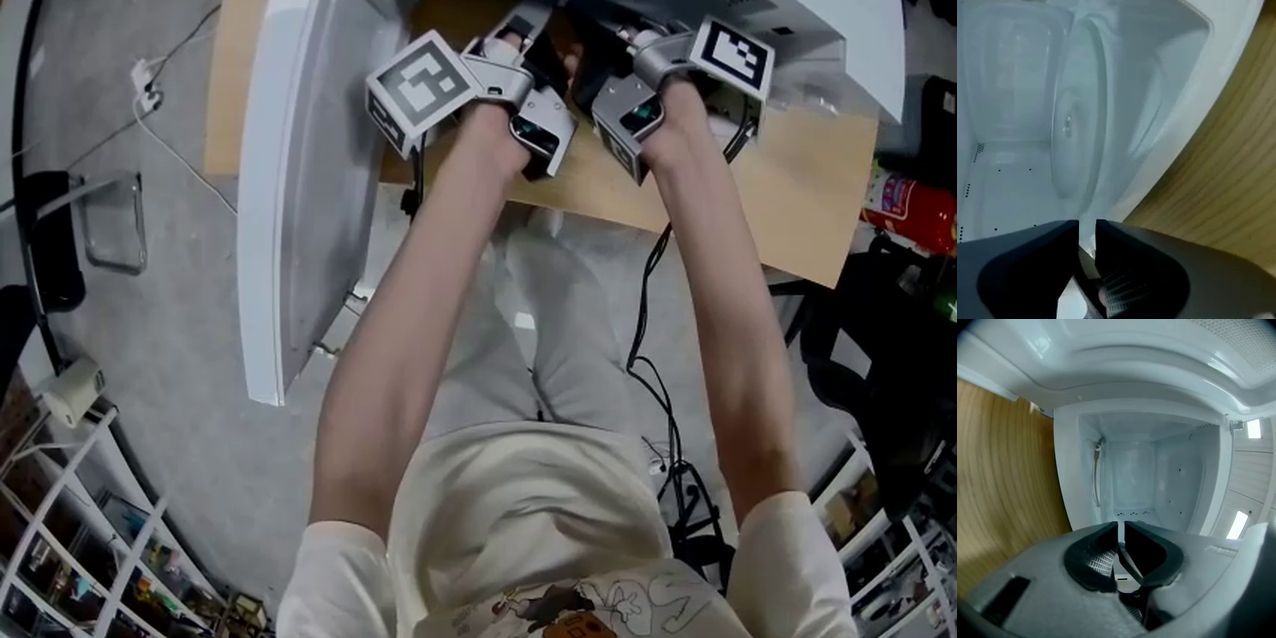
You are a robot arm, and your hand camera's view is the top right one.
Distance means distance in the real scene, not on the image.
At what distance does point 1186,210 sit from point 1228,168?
45 millimetres

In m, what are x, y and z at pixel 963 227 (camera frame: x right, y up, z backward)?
(-0.213, -0.105, -0.164)

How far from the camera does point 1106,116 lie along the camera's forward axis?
5.51 inches

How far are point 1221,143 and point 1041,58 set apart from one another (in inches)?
11.04

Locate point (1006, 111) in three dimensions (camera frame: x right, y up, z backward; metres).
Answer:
(-0.212, 0.091, -0.261)

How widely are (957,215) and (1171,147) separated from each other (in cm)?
27.8

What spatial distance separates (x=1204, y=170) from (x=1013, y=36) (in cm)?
30.0

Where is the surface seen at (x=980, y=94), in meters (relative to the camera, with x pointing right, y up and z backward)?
(-0.240, 0.114, -0.212)

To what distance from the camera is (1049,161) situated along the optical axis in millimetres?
334

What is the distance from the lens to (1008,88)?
233mm

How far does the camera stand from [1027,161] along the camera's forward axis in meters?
0.31

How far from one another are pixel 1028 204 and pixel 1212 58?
303 mm

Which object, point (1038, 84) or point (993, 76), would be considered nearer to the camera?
point (993, 76)

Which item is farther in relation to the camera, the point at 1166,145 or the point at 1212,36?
the point at 1166,145

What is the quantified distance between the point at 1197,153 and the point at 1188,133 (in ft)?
0.08

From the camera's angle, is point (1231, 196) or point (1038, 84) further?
point (1038, 84)

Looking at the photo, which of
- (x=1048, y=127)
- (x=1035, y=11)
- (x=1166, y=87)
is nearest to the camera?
(x=1166, y=87)

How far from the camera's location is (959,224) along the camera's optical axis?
0.16 m

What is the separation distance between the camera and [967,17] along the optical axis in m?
0.12

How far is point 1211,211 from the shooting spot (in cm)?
10.3

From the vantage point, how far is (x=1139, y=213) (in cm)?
16.6

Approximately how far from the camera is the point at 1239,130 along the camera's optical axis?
8.3 centimetres

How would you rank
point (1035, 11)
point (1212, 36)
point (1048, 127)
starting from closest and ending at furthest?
point (1212, 36) → point (1035, 11) → point (1048, 127)
